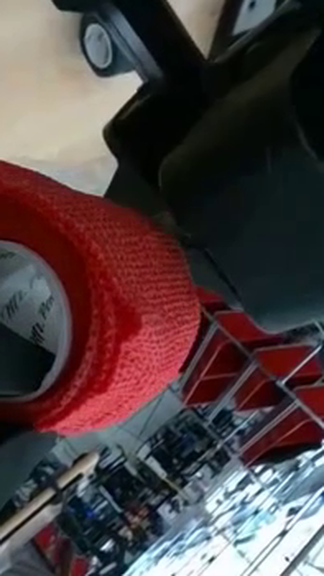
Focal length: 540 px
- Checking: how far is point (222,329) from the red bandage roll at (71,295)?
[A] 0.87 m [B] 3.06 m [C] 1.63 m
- B
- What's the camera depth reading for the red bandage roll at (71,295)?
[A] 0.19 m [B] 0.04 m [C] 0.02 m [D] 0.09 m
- D
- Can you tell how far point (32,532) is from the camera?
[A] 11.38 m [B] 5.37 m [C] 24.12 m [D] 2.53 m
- D
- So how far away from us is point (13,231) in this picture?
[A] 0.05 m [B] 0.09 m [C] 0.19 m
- B
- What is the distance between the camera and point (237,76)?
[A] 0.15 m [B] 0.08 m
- A
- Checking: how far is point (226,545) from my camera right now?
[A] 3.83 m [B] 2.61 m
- A
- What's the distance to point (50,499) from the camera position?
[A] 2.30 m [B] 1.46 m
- A
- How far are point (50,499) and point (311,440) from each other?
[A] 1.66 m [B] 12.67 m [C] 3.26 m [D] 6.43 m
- A
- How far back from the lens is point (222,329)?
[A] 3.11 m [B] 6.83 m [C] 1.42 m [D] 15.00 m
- A
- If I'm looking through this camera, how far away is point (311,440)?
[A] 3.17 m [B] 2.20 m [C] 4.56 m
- A
